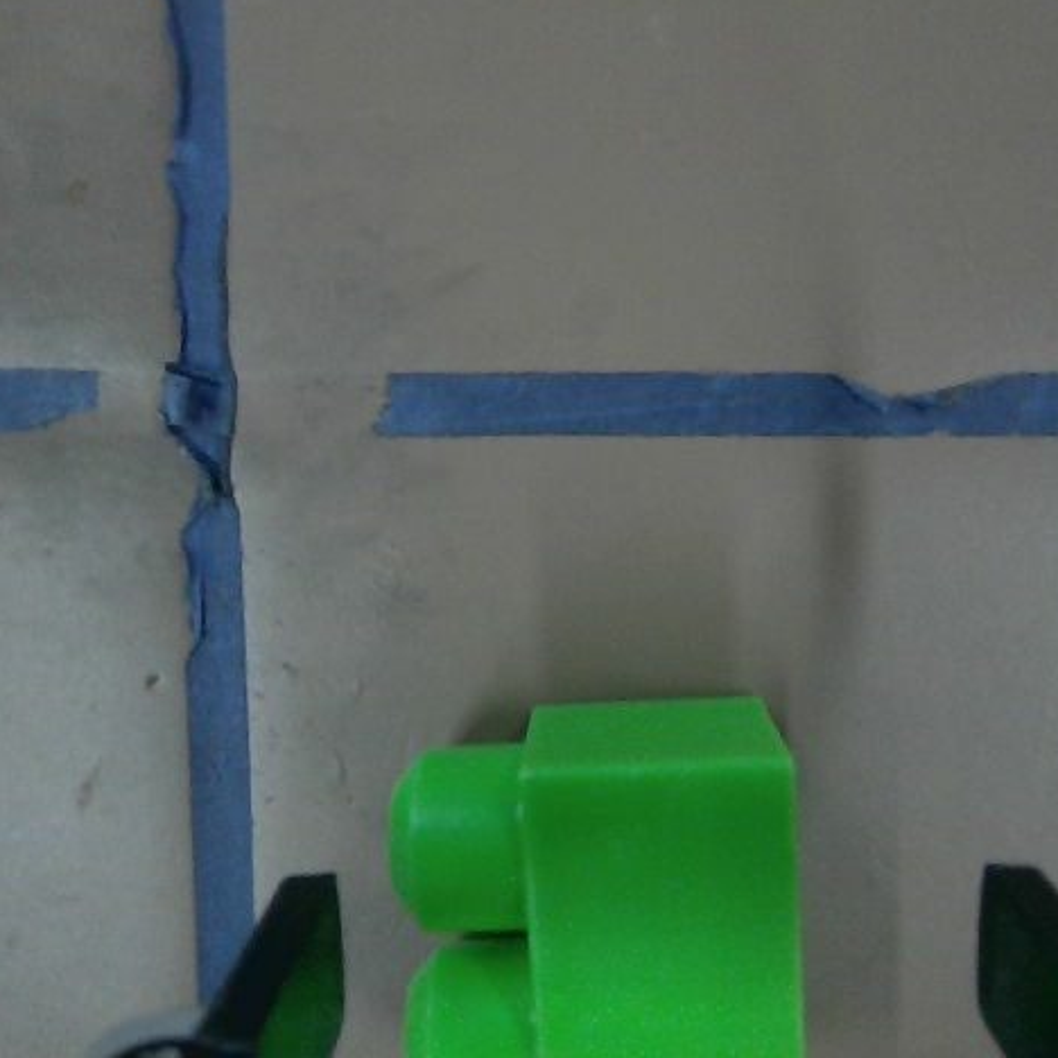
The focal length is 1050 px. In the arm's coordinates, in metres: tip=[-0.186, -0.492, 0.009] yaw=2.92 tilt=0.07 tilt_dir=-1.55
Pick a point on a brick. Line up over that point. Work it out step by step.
Brick: at (629, 880)
Going straight down, the gripper lands at: (653, 893)
Offset right in the image ≈ -0.004 m
Offset up in the image ≈ 0.008 m
Image right, in the arm's axes = (cos(yaw), sin(yaw)) = (cos(2.92), sin(2.92)) = (-0.976, 0.220)
Image up, in the arm's axes = (-sin(yaw), cos(yaw)) = (-0.220, -0.976)
Move = offset right × image right + offset up × image up = -0.004 × (-0.976, 0.220) + 0.008 × (-0.220, -0.976) = (0.002, -0.009) m
Goal = tip + move = (-0.186, -0.492) + (0.002, -0.009) = (-0.184, -0.501) m
Length of the move = √(0.002² + (-0.009)²) = 0.009 m
Lined up to begin with (within 0.02 m)? 0.009 < 0.02, so yes
